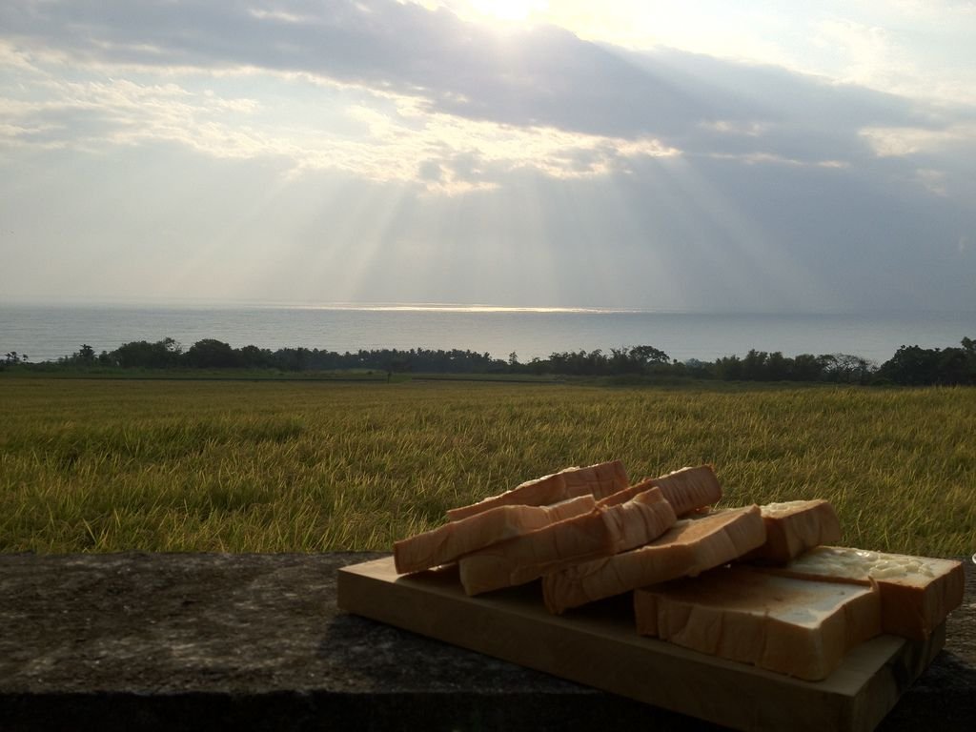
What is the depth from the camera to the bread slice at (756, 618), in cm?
39.8
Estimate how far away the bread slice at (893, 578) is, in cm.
47.2
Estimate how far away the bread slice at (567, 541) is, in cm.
44.4
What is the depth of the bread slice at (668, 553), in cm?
42.5
